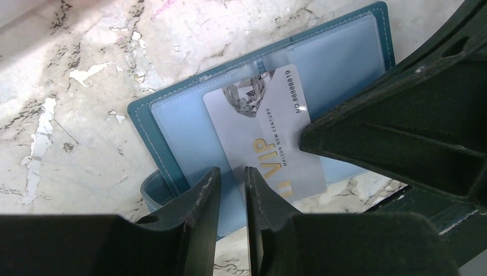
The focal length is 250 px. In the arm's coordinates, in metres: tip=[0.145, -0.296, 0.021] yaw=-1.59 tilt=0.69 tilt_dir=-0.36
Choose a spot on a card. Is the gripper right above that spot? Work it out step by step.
Card: pixel (258, 107)
Where the gripper would land: (232, 170)
Error right in the image ≈ 0.014 m
Error up in the image ≈ 0.038 m
Image right, in the arm's axes = (cos(yaw), sin(yaw)) = (cos(-1.59), sin(-1.59)) = (-0.019, -1.000)
Image up, in the arm's axes = (-sin(yaw), cos(yaw)) = (1.000, -0.019)
Move = error right × image right + error up × image up = 0.014 × (-0.019, -1.000) + 0.038 × (1.000, -0.019) = (0.038, -0.015) m
New position = tip + move = (0.145, -0.296) + (0.038, -0.015) = (0.183, -0.311) m
Distance to move = √(0.038² + (-0.015)²) = 0.041 m
Lined up (within 0.02 m)? 0.041 ≥ 0.02, so no
